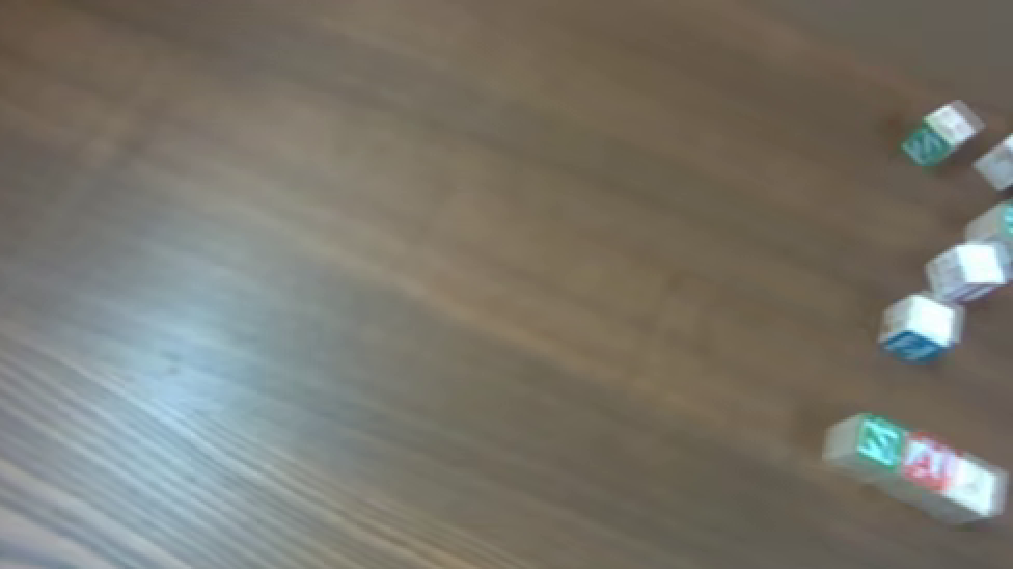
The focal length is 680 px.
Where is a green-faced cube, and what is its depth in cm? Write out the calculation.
Pixel: (864, 439)
Opposite edges: (856, 476), (871, 416)
Span in pixels = sqrt((871 - 856)**2 + (476 - 416)**2) = 62 px
Physical span ~ 3.9 cm
Distance from the camera = focal length * physical span / span in pixels = 680 * 3.9 / 62 = 42.8 cm
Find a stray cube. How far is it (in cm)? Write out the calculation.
Pixel: (920, 324)
Opposite edges: (910, 362), (931, 297)
Span in pixels = sqrt((931 - 910)**2 + (362 - 297)**2) = 68 px
Physical span ~ 4.5 cm
Distance from the camera = focal length * physical span / span in pixels = 680 * 4.5 / 68 = 45.0 cm
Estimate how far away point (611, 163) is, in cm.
49.3
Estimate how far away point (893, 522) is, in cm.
41.4
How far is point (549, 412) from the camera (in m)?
0.417
